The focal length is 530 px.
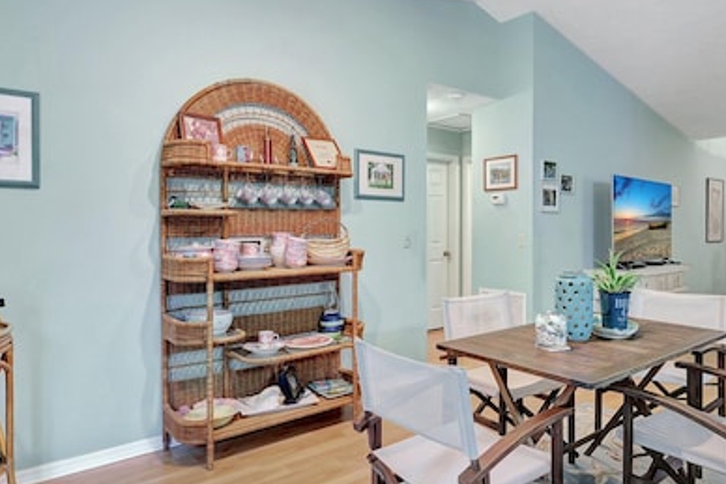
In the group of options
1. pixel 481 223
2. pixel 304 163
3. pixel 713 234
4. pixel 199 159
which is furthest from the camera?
pixel 713 234

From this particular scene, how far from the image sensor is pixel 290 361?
10.5 ft

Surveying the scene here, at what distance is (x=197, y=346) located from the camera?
282cm

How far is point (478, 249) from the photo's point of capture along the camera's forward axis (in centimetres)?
472

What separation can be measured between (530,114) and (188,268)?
292cm

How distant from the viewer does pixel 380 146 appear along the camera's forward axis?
11.6 ft

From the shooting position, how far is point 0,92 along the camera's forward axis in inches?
96.5

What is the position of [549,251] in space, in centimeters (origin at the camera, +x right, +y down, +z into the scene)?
(160, 8, 439)

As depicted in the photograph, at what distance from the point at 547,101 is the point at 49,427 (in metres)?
3.99

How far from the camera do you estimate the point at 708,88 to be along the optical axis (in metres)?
4.82

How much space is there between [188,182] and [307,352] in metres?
1.10

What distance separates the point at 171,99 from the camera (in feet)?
9.30

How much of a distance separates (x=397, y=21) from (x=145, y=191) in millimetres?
1976

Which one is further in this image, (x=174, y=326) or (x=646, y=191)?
(x=646, y=191)

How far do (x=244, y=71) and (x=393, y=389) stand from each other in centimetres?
217

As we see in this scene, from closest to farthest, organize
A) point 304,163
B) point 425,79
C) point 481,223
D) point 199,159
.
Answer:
point 199,159 → point 304,163 → point 425,79 → point 481,223

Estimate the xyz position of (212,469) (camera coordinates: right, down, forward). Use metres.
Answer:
(-0.70, 1.09, 2.61)

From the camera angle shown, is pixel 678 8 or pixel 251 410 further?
pixel 678 8

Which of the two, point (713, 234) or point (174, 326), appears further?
point (713, 234)

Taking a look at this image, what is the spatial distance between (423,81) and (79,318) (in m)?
2.56

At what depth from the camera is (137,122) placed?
2.75 metres

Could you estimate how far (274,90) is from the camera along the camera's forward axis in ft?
10.0

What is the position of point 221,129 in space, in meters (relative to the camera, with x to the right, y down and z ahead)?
(-0.74, -0.60, 2.92)
